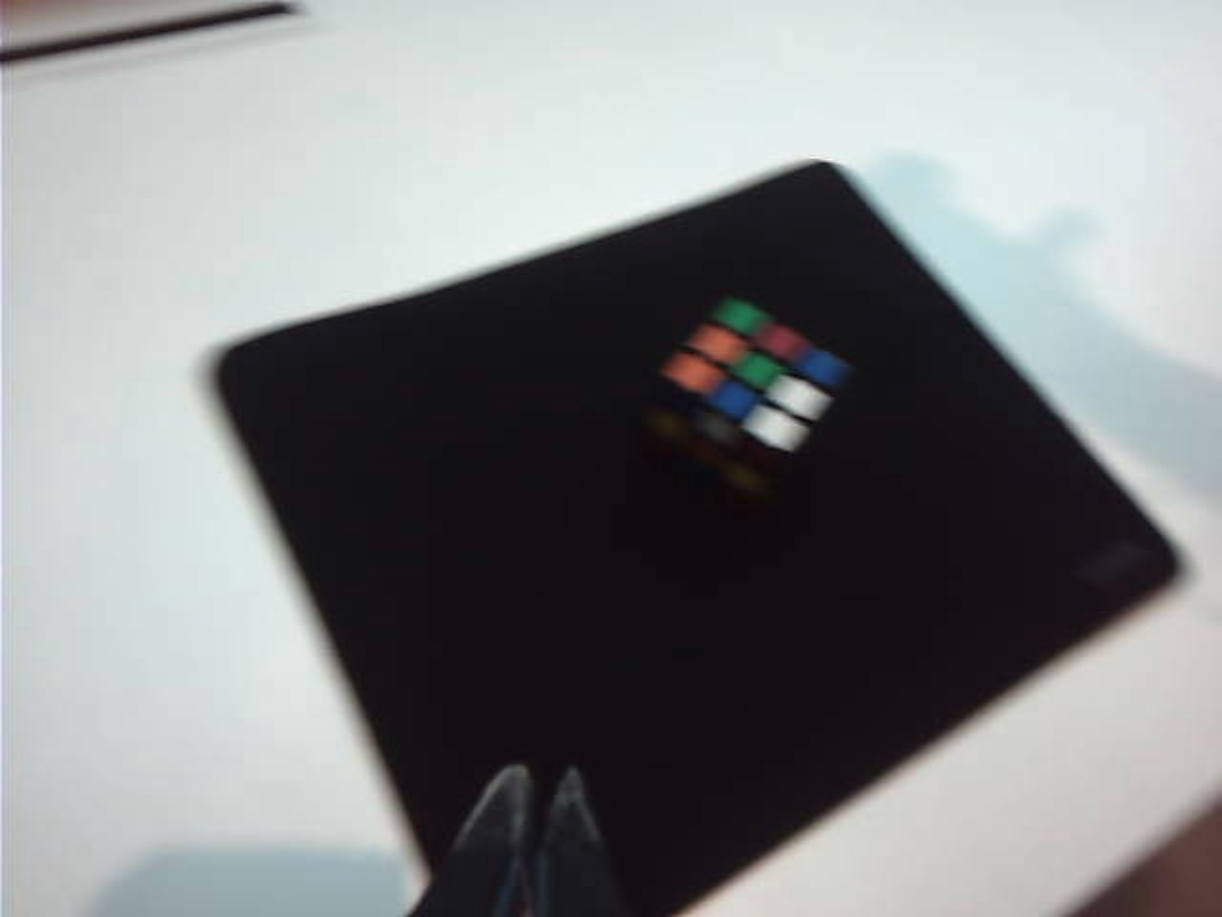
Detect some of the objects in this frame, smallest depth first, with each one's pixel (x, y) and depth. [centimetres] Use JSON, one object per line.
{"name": "rubik's cube", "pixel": [747, 388], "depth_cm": 35.1}
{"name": "black mouse pad", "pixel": [464, 486], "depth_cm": 37.5}

